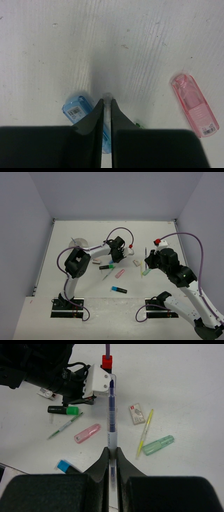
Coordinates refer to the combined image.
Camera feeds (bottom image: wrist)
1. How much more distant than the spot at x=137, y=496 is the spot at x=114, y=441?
Roughly 9.6 centimeters
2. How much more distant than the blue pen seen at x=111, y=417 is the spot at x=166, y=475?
Roughly 23.9 centimeters
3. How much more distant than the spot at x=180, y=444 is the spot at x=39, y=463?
Roughly 7.5 centimeters
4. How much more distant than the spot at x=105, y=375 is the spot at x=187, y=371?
Roughly 12.2 centimeters
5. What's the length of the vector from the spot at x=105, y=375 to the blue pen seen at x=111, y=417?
Roughly 16.9 centimeters
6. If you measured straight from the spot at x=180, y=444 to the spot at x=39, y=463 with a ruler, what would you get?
Roughly 42.4 centimeters
